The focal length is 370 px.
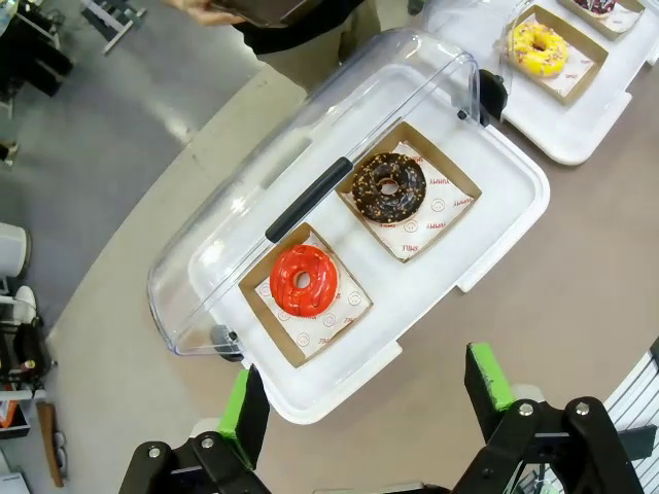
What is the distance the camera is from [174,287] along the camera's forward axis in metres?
0.365

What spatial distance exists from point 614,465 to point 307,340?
0.434 m

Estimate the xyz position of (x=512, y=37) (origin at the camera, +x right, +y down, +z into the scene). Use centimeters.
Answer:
(26.4, -30.7, 42.6)

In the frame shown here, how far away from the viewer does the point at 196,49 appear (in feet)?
6.203

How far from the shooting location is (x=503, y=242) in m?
0.405

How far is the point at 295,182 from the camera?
31.4 cm

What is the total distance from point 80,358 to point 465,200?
7.311 feet

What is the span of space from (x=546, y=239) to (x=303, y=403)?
1.238 feet

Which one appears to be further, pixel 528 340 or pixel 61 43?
pixel 61 43

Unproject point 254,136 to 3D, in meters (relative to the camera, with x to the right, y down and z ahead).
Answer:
(-0.335, -0.530, 1.634)

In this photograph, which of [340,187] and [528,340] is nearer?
[528,340]

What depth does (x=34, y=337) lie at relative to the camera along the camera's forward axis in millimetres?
1917

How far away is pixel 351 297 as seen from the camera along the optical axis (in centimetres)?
46.6

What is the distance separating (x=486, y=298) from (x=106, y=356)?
6.460 feet

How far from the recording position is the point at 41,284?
2053mm

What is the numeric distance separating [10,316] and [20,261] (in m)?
0.436

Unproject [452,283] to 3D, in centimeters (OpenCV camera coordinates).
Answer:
(14.9, 3.8, 43.0)

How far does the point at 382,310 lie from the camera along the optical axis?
455 mm

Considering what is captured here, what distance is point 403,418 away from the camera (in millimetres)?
432

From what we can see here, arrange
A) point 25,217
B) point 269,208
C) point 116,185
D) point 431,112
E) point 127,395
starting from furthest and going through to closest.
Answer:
point 25,217
point 116,185
point 127,395
point 431,112
point 269,208

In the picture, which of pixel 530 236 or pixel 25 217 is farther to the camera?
pixel 25 217

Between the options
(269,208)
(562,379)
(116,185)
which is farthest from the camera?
(116,185)

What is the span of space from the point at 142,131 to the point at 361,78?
2009 mm
